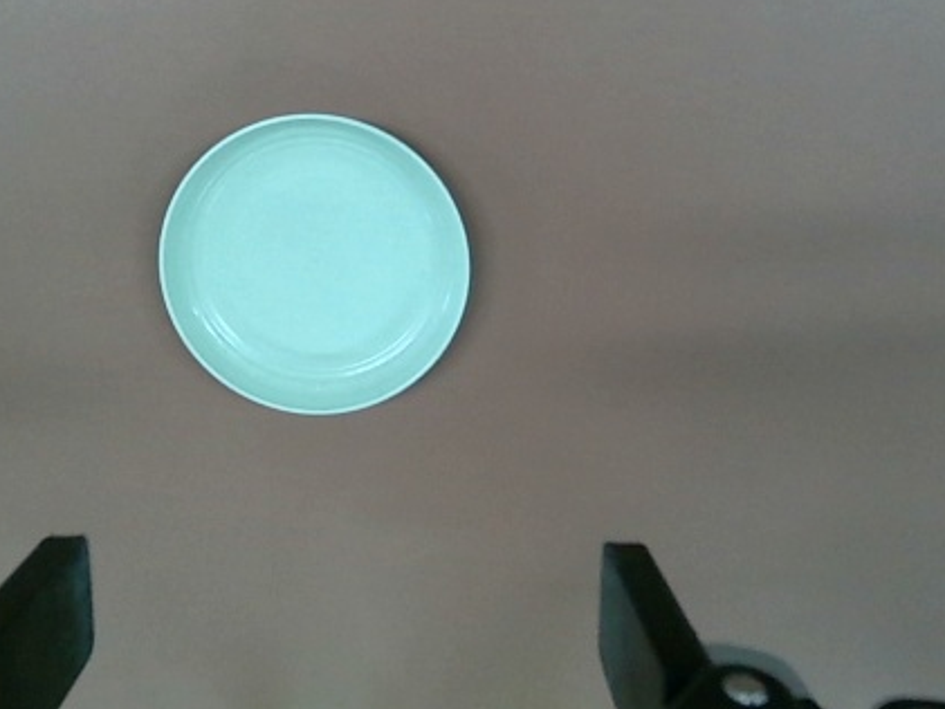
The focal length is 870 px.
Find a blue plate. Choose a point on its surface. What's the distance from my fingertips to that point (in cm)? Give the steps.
Where the fingertips would meet: pixel (354, 562), depth: about 16.4 cm
Blue plate: pixel (313, 236), depth: about 57.2 cm
Forward = object depth - fingertip depth = 57.2 - 16.4 = 40.8 cm
Right of the fingertips: about -5.4 cm
Down from the fingertips: about -6.6 cm
Total distance = sqrt(forward^2 + right^2 + down^2) = sqrt(40.8^2 + (-5.4)^2 + (-6.6)^2) = 41.7 cm
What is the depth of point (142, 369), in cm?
60.2
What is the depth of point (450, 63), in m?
0.550
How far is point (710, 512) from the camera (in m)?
0.617
